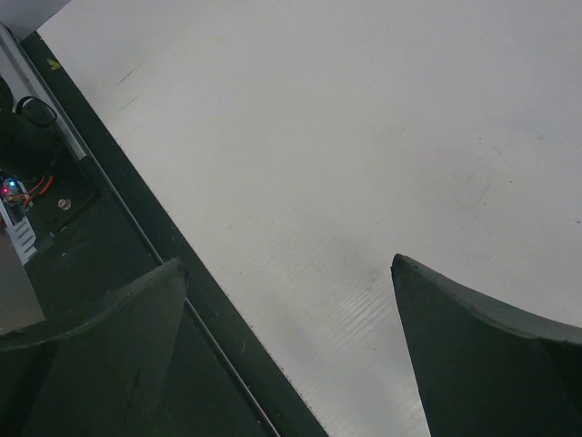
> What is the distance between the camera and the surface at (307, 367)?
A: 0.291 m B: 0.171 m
A: 0.291 m
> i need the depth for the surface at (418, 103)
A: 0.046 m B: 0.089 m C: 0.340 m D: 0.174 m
C: 0.340 m
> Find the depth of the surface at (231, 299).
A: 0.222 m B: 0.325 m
B: 0.325 m
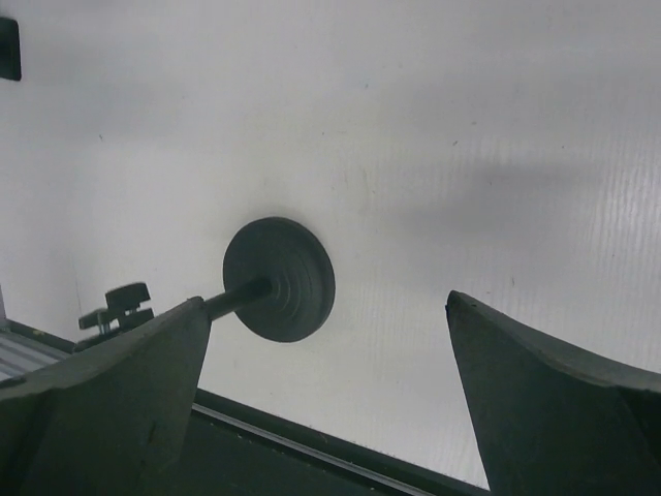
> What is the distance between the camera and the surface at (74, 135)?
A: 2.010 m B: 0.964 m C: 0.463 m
C: 0.463 m
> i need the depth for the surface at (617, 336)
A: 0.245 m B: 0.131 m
A: 0.245 m
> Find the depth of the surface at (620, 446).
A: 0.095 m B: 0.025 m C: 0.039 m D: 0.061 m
D: 0.061 m
